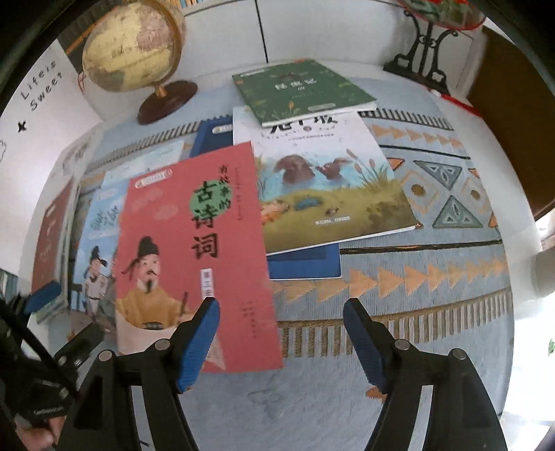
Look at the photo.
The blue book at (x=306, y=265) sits 176 millimeters from the camera.
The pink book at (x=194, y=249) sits 180 millimeters from the camera.
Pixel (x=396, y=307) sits 158 millimeters from the camera.
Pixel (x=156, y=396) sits 45 millimeters from the camera.
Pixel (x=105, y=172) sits 270 millimeters from the camera.
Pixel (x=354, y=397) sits 137 millimeters from the camera.
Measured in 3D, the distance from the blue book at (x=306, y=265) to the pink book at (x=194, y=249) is 99 millimeters.
